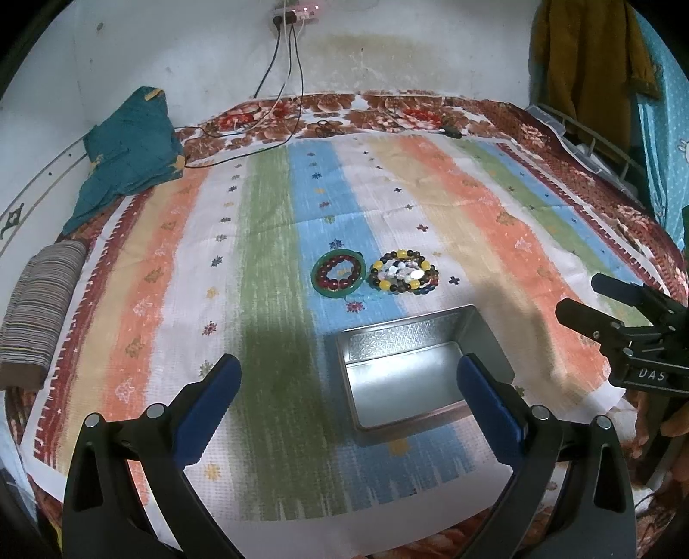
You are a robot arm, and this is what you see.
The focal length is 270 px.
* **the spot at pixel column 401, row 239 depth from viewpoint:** 401 millimetres
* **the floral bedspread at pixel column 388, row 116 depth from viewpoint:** 791 millimetres
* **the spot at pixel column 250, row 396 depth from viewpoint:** 243 millimetres
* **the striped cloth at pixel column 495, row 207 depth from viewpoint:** 474 millimetres
